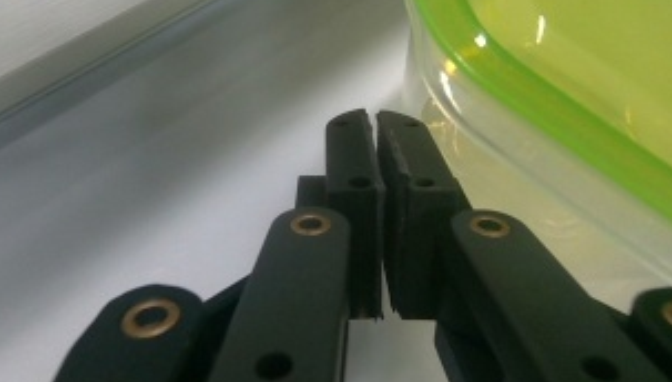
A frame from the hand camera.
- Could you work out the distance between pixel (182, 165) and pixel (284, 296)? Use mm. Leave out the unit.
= 68
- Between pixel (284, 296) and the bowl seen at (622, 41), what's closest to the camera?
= pixel (284, 296)
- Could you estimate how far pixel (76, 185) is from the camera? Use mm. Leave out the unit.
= 113
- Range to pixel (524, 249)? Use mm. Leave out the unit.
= 72
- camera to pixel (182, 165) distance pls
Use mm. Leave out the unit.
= 119
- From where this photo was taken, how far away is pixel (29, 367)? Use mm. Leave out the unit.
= 96
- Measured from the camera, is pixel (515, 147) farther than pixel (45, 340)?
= yep
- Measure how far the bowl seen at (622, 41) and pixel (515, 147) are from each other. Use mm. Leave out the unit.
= 75
